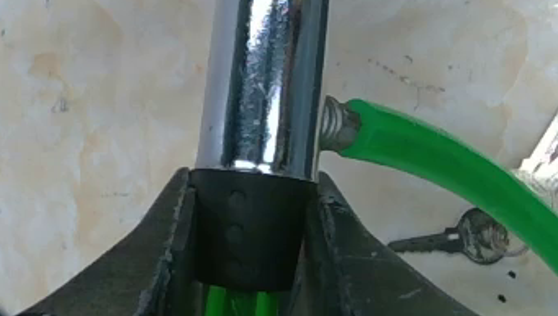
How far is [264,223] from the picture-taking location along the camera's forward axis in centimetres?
11.7

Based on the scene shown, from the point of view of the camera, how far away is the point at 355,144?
5.77 inches

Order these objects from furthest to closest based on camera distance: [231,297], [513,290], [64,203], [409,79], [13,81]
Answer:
1. [13,81]
2. [64,203]
3. [409,79]
4. [513,290]
5. [231,297]

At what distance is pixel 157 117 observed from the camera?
316 millimetres

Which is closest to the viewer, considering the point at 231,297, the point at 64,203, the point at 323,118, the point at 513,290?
the point at 231,297

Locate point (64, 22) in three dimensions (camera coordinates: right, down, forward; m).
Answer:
(-0.108, -0.068, 0.348)

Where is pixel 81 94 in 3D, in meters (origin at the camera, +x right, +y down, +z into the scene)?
(-0.096, -0.031, 0.338)

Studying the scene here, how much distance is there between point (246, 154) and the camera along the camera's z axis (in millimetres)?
118

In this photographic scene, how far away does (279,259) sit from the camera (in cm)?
11.8

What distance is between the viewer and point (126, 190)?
320mm

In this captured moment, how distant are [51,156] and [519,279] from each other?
220 millimetres

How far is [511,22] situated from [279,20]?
0.155 metres

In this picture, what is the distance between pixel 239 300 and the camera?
4.67 inches

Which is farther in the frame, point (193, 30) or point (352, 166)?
point (193, 30)

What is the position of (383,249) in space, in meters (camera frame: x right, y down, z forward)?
(0.015, 0.013, 0.104)

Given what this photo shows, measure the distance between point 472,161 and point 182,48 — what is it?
7.07 inches

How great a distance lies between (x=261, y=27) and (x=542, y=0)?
16.0 cm

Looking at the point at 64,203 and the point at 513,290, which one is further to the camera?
the point at 64,203

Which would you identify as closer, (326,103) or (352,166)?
(326,103)

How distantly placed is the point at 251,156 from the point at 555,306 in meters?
0.159

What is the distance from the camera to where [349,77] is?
27.6 centimetres

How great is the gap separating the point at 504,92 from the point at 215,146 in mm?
158

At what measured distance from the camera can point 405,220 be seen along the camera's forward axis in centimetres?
26.2
